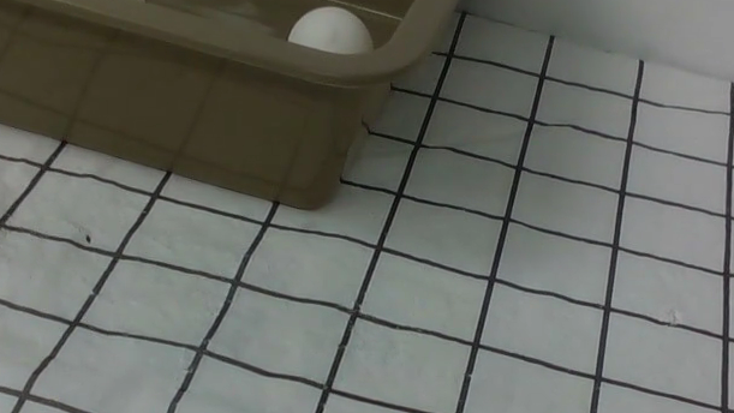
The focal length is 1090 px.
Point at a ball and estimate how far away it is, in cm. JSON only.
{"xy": [327, 29], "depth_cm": 48.5}
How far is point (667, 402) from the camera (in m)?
0.403
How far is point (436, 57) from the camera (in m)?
0.552
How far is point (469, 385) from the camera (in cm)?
39.7
